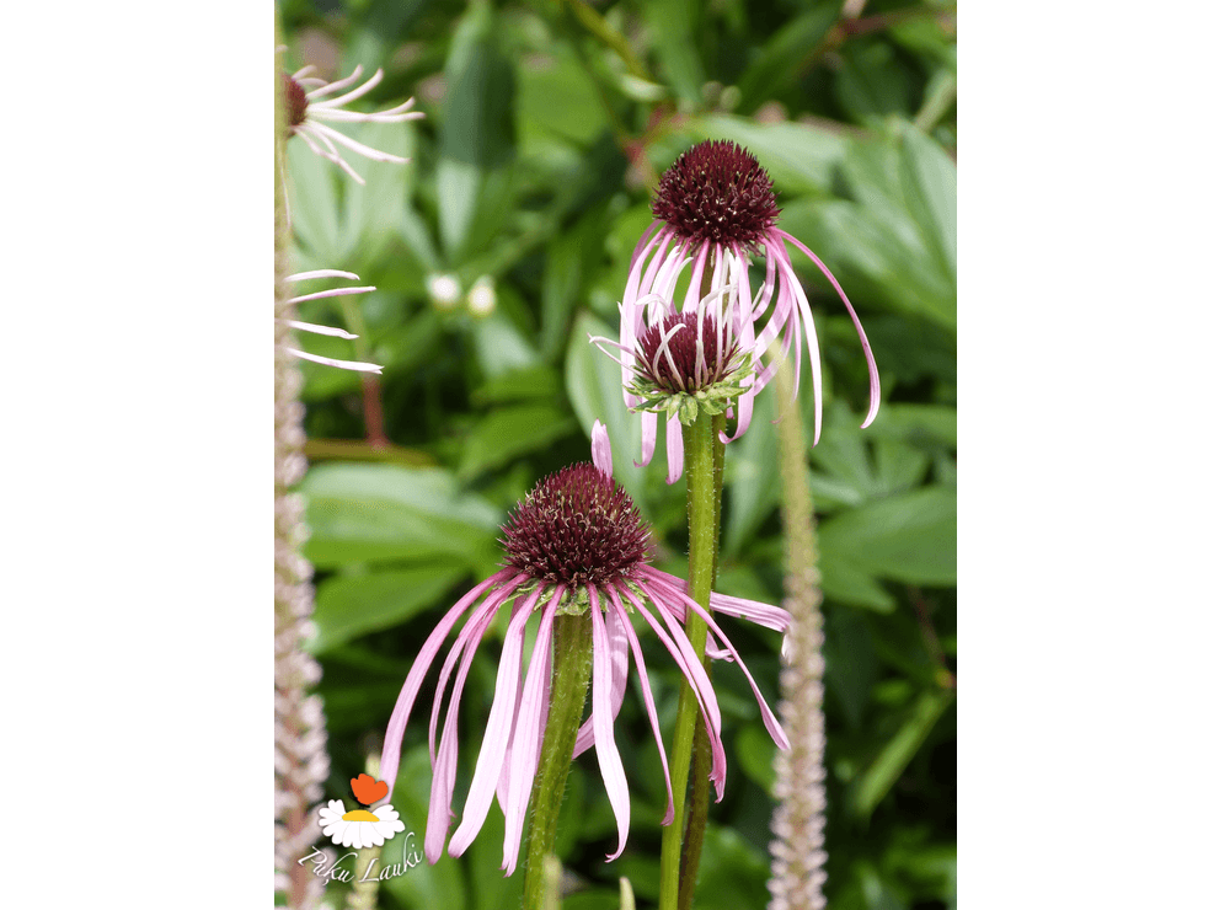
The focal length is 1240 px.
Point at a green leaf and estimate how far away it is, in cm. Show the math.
Position in the image: (394, 515)
Opposite edges: (308, 508), (497, 525)
Apparent size = √((497 - 308)² + (525 - 508)²) = 190 px
Real size ≈ 5.6 cm
Distance = focal length × real size / apparent size = 1240 × 5.6 / 190 = 36.5 cm
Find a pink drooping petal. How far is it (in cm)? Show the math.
Position in the image: (528, 735)
Opposite edges: (506, 876), (557, 585)
Apparent size = √((557 - 506)² + (876 - 585)²) = 295 px
Real size ≈ 5.1 cm
Distance = focal length × real size / apparent size = 1240 × 5.1 / 295 = 21.4 cm
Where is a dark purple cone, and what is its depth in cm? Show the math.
Position in the image: (576, 530)
Opposite edges: (504, 533), (646, 526)
Apparent size = √((646 - 504)² + (533 - 526)²) = 142 px
Real size ≈ 2.5 cm
Distance = focal length × real size / apparent size = 1240 × 2.5 / 142 = 21.8 cm
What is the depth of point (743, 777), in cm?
33.1
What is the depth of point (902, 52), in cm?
42.3
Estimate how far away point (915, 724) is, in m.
0.348
